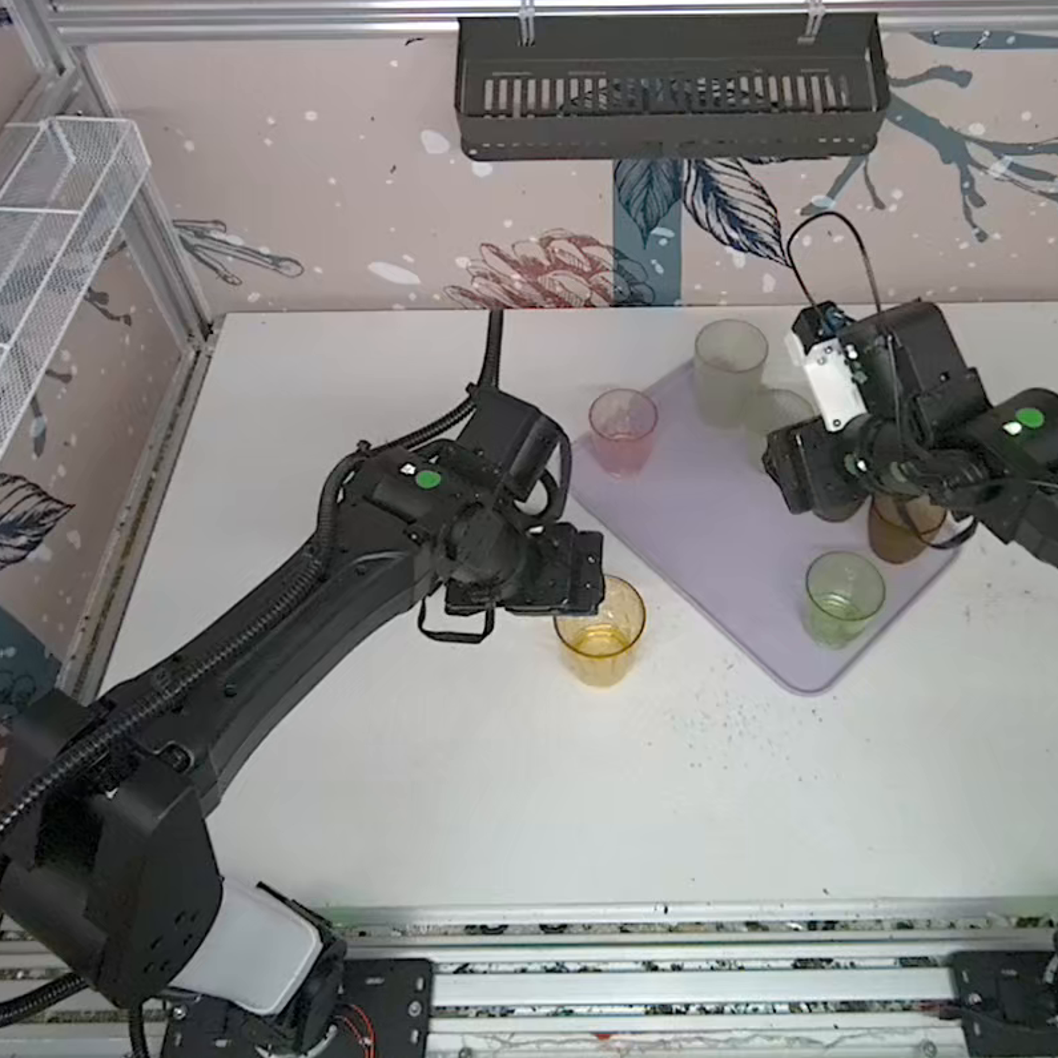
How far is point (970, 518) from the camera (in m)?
0.559
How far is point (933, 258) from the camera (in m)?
1.213
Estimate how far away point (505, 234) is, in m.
1.180
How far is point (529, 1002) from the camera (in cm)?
76.0
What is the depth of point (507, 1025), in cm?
74.5
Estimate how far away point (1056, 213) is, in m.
1.159
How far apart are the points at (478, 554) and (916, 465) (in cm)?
27.8
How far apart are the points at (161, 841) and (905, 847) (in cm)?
64.5
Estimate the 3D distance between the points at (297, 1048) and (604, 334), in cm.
82.1
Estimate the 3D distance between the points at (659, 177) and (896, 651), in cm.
58.1
